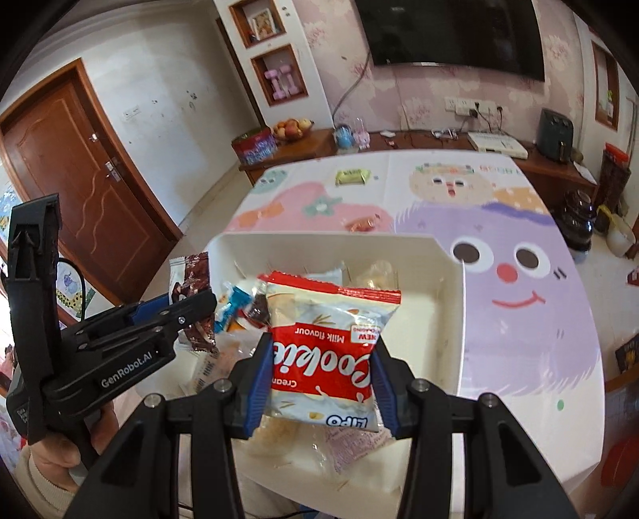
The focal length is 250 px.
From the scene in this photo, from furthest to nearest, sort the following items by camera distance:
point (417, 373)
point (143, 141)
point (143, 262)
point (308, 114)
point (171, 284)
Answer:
1. point (143, 262)
2. point (143, 141)
3. point (308, 114)
4. point (417, 373)
5. point (171, 284)

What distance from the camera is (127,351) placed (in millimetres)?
84

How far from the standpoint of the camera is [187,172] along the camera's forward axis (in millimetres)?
1987

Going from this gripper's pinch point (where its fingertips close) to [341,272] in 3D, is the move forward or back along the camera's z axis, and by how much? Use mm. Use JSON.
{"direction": "forward", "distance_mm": 118}

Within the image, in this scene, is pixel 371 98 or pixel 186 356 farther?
pixel 371 98

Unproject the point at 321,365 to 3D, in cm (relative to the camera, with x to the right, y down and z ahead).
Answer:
(0.1, 4.1, 10.7)

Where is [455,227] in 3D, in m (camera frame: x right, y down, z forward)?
(0.207, -0.073, 0.329)

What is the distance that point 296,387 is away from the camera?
106 millimetres

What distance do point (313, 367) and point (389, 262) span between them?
0.18 metres

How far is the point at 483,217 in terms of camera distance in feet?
1.06

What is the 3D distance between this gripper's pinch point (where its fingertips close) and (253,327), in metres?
0.21

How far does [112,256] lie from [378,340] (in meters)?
2.27

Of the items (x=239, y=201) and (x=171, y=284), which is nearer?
(x=171, y=284)

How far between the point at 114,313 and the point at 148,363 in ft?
0.30

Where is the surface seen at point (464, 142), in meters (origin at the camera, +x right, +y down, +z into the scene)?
(0.828, -0.764, 1.076)

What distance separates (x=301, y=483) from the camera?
0.566 feet

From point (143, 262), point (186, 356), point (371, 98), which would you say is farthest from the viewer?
point (143, 262)

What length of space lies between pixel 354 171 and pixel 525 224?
13.88 inches

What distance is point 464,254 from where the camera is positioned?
0.29m

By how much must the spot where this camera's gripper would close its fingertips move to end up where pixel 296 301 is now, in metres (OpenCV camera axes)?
(-0.012, -0.024, -0.015)

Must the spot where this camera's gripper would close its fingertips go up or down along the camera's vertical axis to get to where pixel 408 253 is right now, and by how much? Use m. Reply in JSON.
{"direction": "up", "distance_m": 0.058}

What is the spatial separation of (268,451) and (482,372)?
0.23m

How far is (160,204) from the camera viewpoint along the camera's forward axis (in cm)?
174.3

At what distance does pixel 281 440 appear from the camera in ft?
0.64

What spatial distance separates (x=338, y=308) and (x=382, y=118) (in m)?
1.61

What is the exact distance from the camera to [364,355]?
105 millimetres

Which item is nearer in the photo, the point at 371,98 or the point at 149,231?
the point at 371,98
